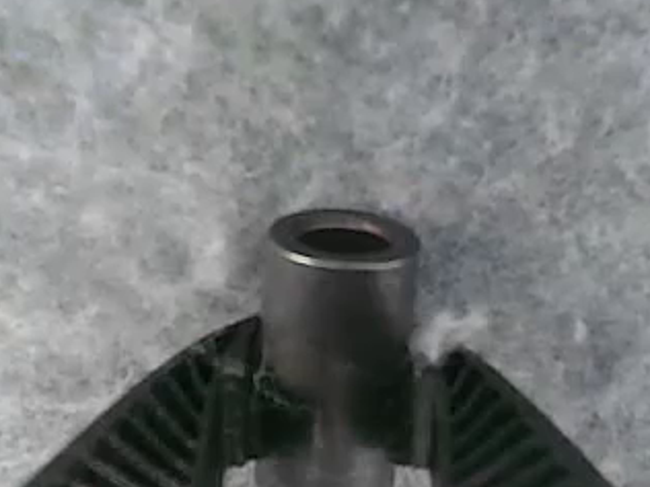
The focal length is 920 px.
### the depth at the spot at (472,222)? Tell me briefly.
The distance from the camera to the spot at (472,222) is 4.8 in.

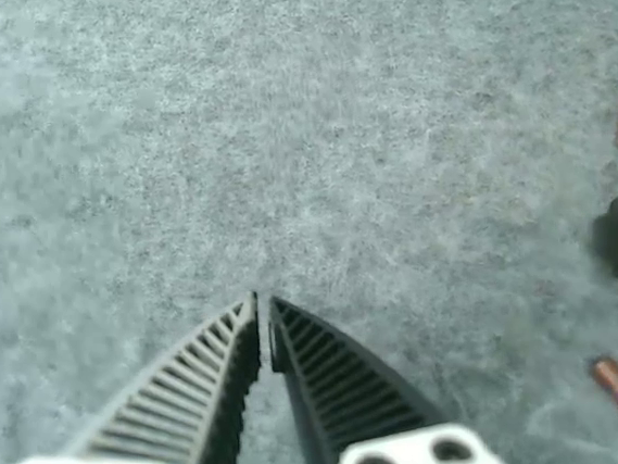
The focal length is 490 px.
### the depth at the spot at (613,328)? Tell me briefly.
The distance from the camera to the spot at (613,328) is 6.8 in.

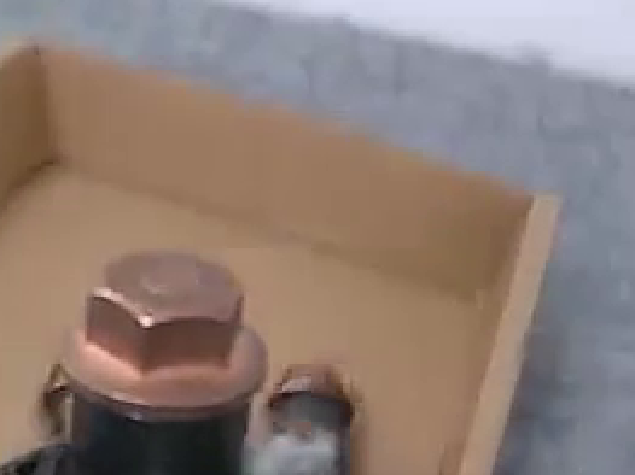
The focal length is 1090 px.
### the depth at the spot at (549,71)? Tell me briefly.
The distance from the camera to the spot at (549,71) is 14.9 in.

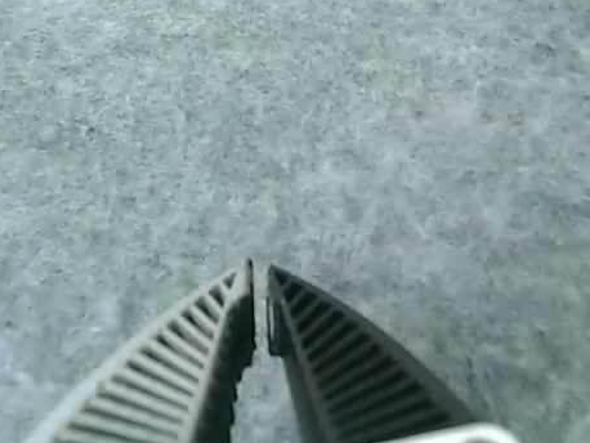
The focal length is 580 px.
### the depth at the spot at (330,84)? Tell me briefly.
The distance from the camera to the spot at (330,84) is 8.1 in.

